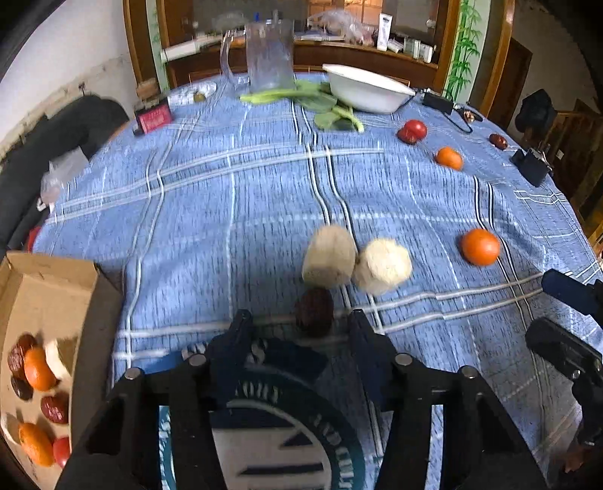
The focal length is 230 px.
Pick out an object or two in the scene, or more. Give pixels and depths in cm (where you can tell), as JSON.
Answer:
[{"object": "cardboard box", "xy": [49, 302]}, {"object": "dark red date", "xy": [315, 311], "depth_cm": 11.6}]

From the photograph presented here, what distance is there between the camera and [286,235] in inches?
6.20

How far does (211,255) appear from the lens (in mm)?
147

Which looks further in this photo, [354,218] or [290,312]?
[354,218]

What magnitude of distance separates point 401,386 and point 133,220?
22.6cm

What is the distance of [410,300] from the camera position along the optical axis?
132 mm

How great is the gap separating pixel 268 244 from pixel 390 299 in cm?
8.6

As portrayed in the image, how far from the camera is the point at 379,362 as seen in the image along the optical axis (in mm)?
75

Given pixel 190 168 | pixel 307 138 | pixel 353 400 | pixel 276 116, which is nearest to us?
pixel 353 400

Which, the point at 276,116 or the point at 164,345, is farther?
the point at 276,116

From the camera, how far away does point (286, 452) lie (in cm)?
8.4

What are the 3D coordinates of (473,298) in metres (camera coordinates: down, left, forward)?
(0.032, -0.126, 0.132)

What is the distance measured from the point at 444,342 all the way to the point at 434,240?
0.261 feet

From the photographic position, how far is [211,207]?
17.6cm

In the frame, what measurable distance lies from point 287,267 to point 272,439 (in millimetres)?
101

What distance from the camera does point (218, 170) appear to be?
0.192 m

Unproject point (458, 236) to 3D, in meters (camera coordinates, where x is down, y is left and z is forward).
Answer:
(-0.015, -0.134, 0.164)

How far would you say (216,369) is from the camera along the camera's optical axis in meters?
0.074
